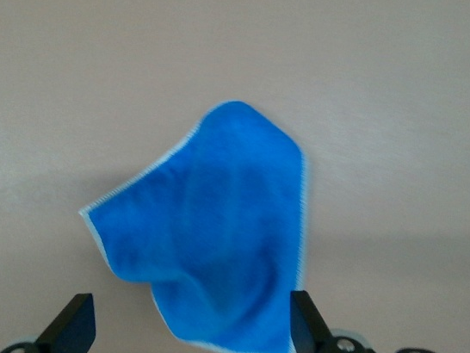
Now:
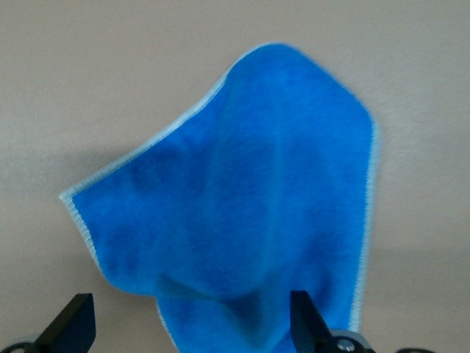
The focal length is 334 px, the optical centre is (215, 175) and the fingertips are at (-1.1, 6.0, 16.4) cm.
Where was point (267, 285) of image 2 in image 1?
[230, 273]
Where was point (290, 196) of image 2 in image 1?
[245, 209]
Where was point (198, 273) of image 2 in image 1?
[179, 264]
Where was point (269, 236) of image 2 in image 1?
[230, 238]
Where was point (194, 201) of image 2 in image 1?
[176, 214]
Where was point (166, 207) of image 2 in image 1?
[157, 219]
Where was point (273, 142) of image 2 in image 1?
[231, 171]
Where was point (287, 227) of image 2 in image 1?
[244, 232]
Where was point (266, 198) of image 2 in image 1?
[226, 211]
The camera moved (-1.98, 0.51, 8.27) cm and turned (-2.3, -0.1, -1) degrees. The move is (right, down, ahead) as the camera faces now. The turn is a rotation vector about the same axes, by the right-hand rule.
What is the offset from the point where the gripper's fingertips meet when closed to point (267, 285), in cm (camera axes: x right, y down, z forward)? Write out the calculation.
Match in image 1: (230, 273)
Lens distortion: small
Corrected for the turn = (230, 273) rotated by (2.3, 0.1, 1) degrees = (229, 259)
Shift in x = 229 - 267 = -38 px
Pixels from centre = 229 - 215 = 14 px
Depth = (focal length · move right - pixels from centre · move ahead) / shift = (334 · (-1.98) - 14 · 8.27) / (-38) = (-661.32 - 115.78) / (-38) = -777.1 / (-38) = 20.4 cm
Right of the camera = (x - centre x) · depth / focal length = (267 - 215) · 20.4 / 334 = 3.2 cm
Down from the camera = (y - centre y) · depth / focal length = (285 - 175) · 20.4 / 334 = 6.7 cm
From the fingertips = (right, down, depth) - fingertips = (3.2, 6.7, 20.4) - (-1.1, 6.0, 16.4) = (4.3, 0.7, 4.0) cm
Between the fingers? no
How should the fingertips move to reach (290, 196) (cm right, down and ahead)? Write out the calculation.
Match in image 1: (245, 209)
Lens distortion: small
Corrected for the turn = (245, 209) rotated by (2.3, 0.1, 1) degrees = (245, 196)
Shift in x = 245 - 290 = -45 px
Pixels from centre = 245 - 215 = 30 px
Depth = (focal length · move right - pixels from centre · move ahead) / shift = (334 · (-1.98) - 30 · 8.27) / (-45) = (-661.32 - 248.1) / (-45) = -909.42 / (-45) = 20.2 cm
Right of the camera = (x - centre x) · depth / focal length = (290 - 215) · 20.2 / 334 = 4.5 cm
Down from the camera = (y - centre y) · depth / focal length = (196 - 175) · 20.2 / 334 = 1.3 cm
From the fingertips = (right, down, depth) - fingertips = (4.5, 1.3, 20.2) - (-1.1, 6.0, 16.4) = (5.6, -4.7, 3.8) cm
Between the fingers? no
